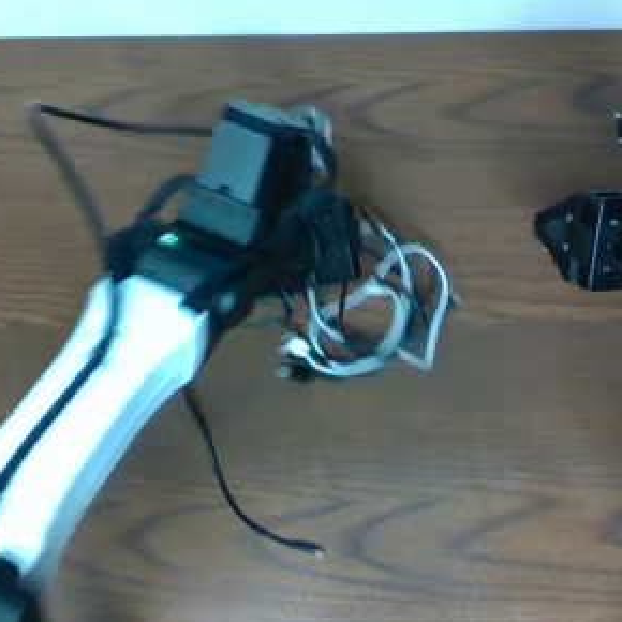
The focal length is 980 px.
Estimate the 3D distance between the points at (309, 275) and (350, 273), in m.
0.031
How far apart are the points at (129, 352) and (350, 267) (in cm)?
23.2
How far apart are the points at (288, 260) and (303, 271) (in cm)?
2.7
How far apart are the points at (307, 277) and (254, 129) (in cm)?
15.3
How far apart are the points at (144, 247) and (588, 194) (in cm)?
32.3
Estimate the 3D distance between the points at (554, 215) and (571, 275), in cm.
5.7
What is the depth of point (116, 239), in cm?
57.9
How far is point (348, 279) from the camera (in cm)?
69.8
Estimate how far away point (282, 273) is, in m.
0.668
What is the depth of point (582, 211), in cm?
69.0
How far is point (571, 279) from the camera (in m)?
0.709
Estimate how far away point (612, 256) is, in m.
0.682
